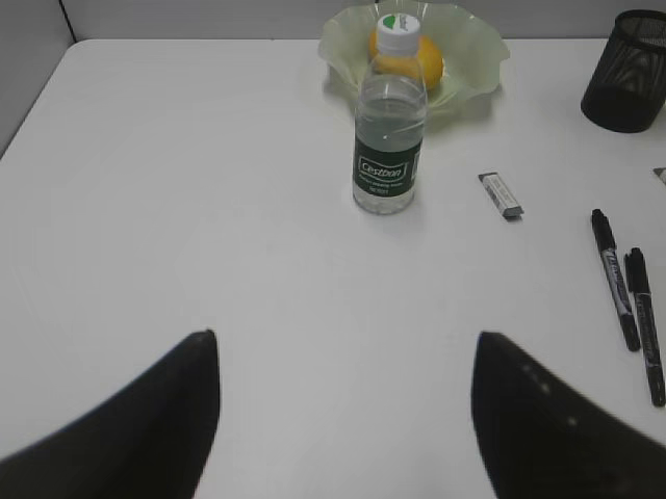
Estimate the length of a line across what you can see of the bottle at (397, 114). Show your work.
Real size ≈ 5.6 cm
Endpoints: (356, 108), (425, 119)
Apparent size = √((425 − 356)² + (119 − 108)²) = 70 px
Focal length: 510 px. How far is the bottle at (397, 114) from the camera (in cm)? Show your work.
Distance from the camera = focal length × real size / apparent size = 510 × 5.6 / 70 = 40.8 cm
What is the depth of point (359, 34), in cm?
62.5
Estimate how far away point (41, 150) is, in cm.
52.9
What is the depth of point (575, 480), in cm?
7.2
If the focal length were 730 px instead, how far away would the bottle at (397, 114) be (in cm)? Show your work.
Distance from the camera = focal length × real size / apparent size = 730 × 5.6 / 70 = 58.4 cm
